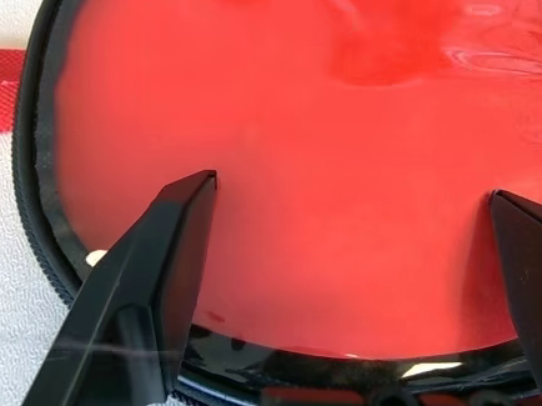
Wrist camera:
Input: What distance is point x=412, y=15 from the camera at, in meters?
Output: roughly 0.152 meters
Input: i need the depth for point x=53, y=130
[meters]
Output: roughly 0.145 meters
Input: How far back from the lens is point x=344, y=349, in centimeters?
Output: roughly 12.4 centimeters
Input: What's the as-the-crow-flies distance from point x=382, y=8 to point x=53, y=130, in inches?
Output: roughly 4.2 inches
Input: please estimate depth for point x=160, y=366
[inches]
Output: roughly 3.5 inches
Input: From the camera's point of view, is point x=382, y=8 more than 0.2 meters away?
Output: no
